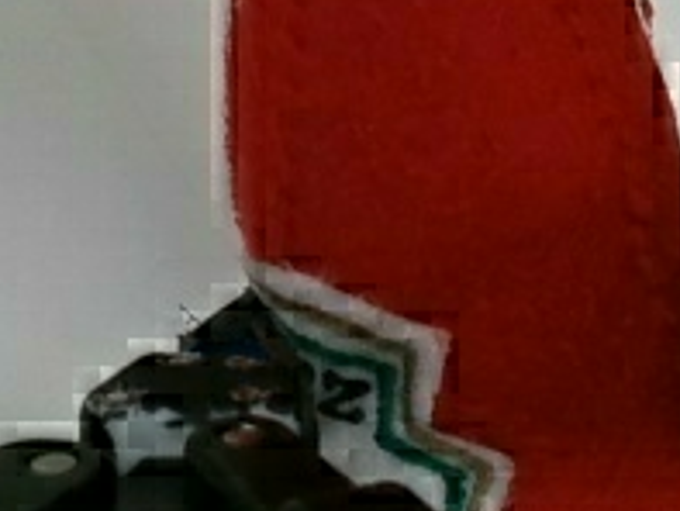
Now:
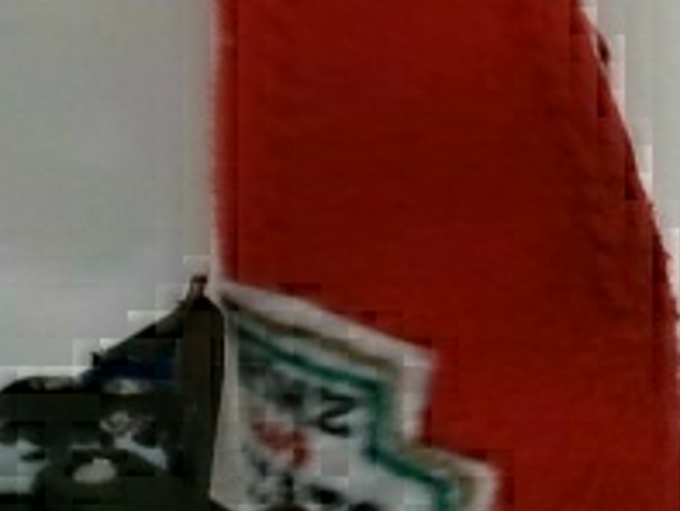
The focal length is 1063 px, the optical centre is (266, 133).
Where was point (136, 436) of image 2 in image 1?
on the gripper
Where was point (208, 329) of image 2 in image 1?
on the gripper
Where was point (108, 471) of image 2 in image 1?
on the gripper
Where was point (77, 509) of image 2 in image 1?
on the gripper
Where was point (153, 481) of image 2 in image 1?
on the gripper
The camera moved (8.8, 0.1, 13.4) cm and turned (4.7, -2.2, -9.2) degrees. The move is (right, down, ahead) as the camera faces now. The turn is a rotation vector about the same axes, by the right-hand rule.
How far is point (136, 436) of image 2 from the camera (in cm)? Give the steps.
In image 1: it moves with the camera, so can't triangulate
Estimated depth ≈ 11.0 cm
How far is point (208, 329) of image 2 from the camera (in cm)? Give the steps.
In image 1: it moves with the camera, so can't triangulate
Estimated depth ≈ 14.3 cm
